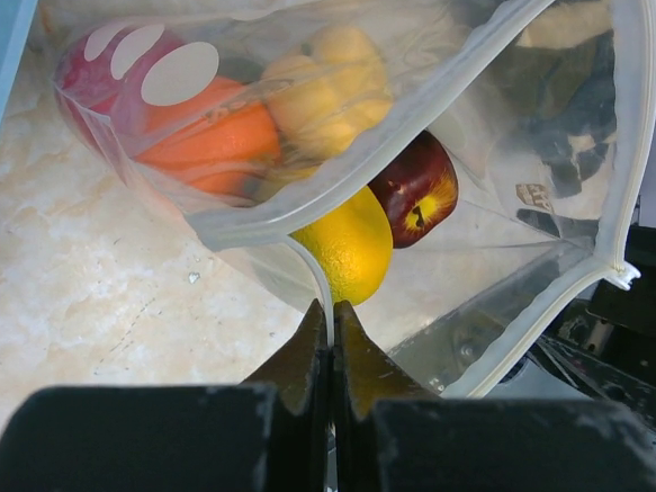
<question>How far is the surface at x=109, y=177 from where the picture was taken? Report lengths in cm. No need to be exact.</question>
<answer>Approximately 29 centimeters.</answer>
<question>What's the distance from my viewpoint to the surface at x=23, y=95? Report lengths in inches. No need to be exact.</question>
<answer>The surface at x=23, y=95 sits about 10 inches away.</answer>
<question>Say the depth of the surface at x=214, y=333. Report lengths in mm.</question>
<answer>It's about 360 millimeters away.</answer>
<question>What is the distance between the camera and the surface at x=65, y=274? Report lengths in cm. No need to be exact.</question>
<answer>That's 29 centimeters.</answer>
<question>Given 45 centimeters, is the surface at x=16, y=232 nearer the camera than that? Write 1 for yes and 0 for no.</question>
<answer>1</answer>
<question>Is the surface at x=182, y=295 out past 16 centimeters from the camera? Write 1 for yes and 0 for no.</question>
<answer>1</answer>
